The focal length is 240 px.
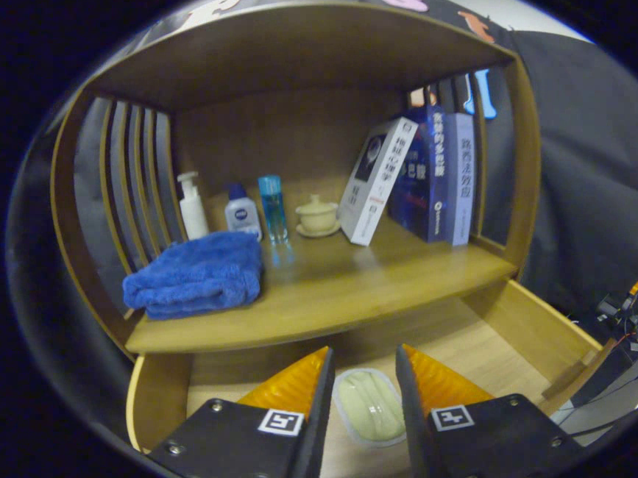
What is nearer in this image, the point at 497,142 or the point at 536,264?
the point at 497,142

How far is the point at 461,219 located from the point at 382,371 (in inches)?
11.48

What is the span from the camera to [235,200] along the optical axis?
43.8cm

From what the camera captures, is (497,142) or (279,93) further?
(497,142)

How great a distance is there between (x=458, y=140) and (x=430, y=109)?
7.5cm

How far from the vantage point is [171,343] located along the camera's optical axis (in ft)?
0.670

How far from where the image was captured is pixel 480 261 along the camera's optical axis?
287 mm

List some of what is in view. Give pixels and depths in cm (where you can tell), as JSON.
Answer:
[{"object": "wooden cabinet", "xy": [285, 58]}, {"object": "lidded cup", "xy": [317, 217], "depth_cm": 42.9}]

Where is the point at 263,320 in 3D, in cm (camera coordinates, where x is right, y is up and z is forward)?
(-6.1, -9.6, 23.5)

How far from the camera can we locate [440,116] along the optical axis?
298 mm

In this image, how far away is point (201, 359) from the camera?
1.027 ft

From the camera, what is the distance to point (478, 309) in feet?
1.043

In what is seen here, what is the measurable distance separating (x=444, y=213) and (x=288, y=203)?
1.049 feet

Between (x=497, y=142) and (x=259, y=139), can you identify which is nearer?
(x=259, y=139)

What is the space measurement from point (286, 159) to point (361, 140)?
172mm

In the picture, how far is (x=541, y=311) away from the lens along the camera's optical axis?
0.623 ft

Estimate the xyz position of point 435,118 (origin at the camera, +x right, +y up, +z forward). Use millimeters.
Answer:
(167, 224, 300)

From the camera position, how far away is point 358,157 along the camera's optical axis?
0.495m
